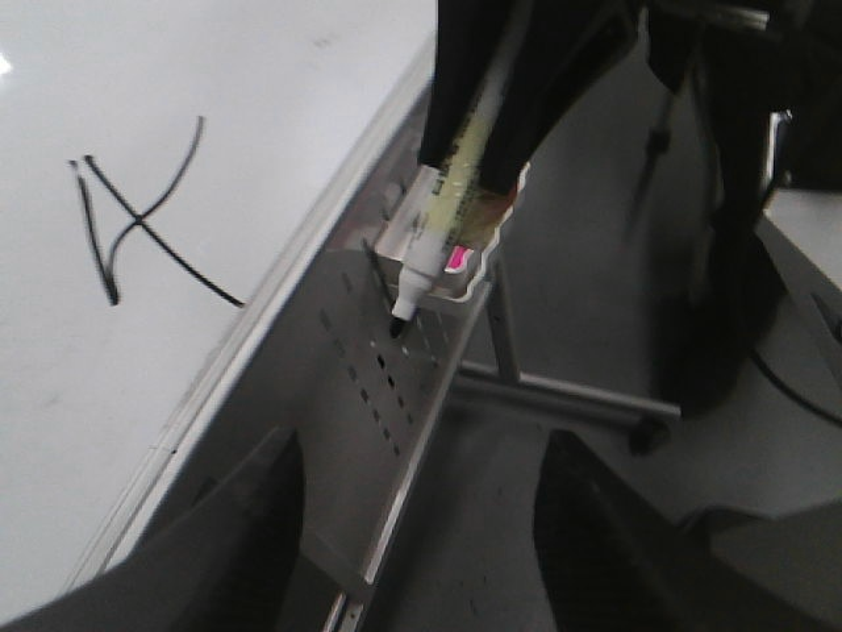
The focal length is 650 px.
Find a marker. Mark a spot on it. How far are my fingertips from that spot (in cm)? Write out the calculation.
Where the fingertips would meet: pixel (419, 474), depth ≈ 11.6 cm
Marker: pixel (454, 190), depth ≈ 21.3 cm
Forward = object depth - fingertip depth = 21.3 - 11.6 = 9.7 cm
Right of the fingertips ≈ 1.1 cm
Down from the fingertips ≈ -6.6 cm
Distance = sqrt(forward^2 + right^2 + down^2) = sqrt(9.7^2 + 1.1^2 + (-6.6)^2) = 11.8 cm
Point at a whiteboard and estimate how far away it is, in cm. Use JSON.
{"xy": [112, 82], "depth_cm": 35.6}
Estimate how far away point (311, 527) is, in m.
0.550
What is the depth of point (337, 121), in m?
0.426
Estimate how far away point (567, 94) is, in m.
0.222
